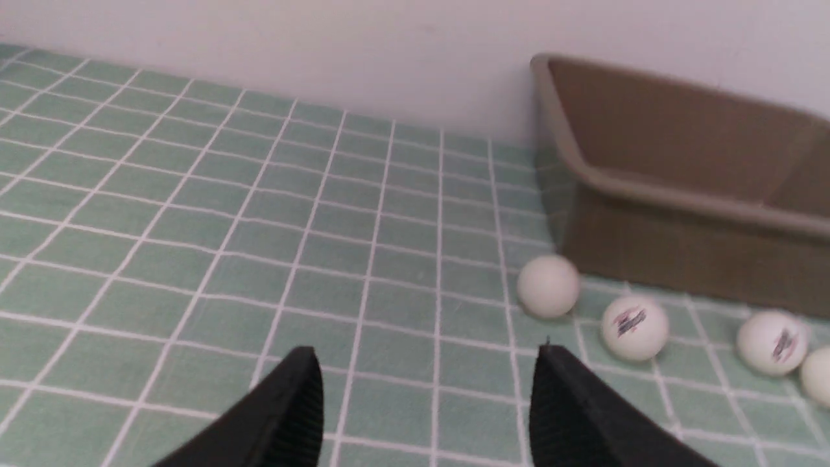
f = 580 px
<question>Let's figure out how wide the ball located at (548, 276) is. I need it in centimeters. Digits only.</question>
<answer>4.0</answer>
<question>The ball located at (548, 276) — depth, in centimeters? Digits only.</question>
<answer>37.9</answer>
